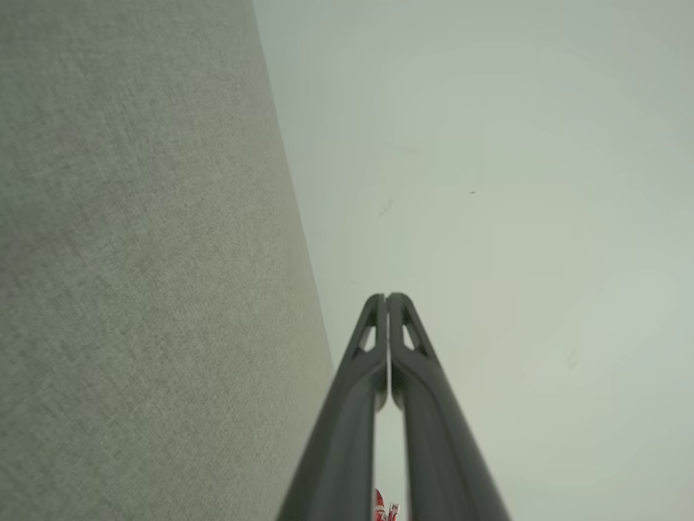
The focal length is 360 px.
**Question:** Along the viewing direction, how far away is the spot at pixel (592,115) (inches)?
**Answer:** Roughly 18.3 inches.

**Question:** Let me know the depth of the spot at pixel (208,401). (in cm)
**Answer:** Roughly 20.2 centimeters.

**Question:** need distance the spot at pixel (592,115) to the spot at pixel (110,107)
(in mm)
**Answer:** Roughly 563 millimeters.

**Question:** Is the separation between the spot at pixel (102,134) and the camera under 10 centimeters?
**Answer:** No.

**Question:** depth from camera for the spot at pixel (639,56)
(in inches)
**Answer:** Roughly 16.3 inches.

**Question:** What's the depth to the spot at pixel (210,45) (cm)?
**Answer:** Roughly 21.7 centimeters.

